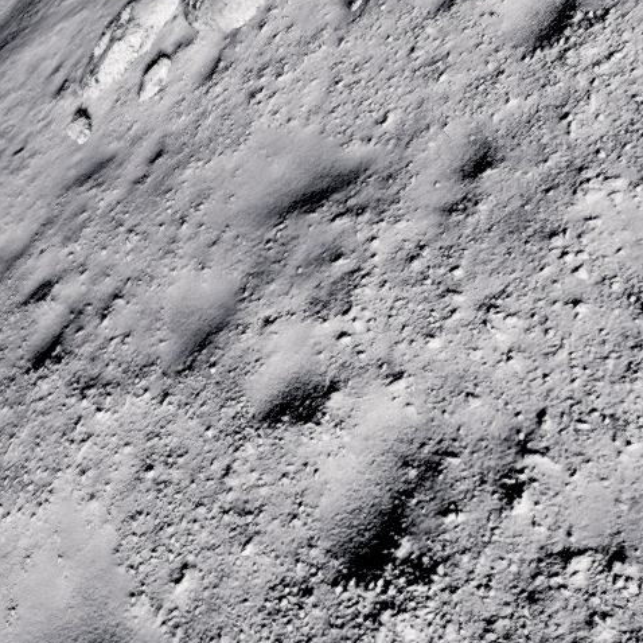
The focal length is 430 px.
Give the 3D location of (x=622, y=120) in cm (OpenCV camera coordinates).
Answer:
(212, -143, 306)

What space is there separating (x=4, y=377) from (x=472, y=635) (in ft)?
17.2

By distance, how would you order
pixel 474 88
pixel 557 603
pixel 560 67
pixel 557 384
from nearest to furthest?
pixel 557 603 → pixel 557 384 → pixel 560 67 → pixel 474 88

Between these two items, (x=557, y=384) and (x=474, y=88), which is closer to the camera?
(x=557, y=384)

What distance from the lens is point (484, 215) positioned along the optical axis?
127 inches

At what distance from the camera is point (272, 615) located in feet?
9.50

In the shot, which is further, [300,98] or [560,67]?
[300,98]

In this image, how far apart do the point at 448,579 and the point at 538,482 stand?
0.74 m

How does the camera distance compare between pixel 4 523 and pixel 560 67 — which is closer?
pixel 560 67

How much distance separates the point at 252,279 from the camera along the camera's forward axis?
3.92 metres

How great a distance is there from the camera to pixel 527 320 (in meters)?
2.87

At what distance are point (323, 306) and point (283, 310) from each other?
371mm

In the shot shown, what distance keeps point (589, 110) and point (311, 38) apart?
3205 millimetres

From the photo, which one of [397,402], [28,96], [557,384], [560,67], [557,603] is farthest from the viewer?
[28,96]

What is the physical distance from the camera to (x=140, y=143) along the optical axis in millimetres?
5798

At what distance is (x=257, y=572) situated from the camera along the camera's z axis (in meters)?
3.02

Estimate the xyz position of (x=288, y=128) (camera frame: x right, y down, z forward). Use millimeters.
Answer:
(-369, -2127, 4555)

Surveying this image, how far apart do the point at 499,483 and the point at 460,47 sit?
12.0 ft

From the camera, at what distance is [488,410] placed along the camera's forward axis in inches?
110

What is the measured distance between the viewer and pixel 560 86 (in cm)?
332

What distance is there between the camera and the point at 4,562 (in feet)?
12.8

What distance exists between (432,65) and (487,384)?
300 centimetres

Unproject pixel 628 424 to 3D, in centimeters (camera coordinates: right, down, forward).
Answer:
(167, 55, 251)
